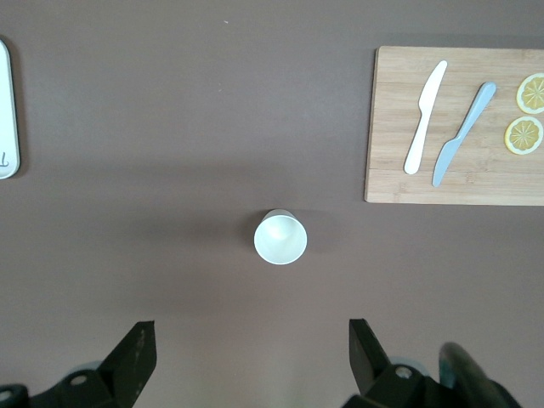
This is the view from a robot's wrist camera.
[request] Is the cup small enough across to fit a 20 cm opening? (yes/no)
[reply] Yes.
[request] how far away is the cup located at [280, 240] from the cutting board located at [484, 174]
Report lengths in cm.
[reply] About 35.2 cm.
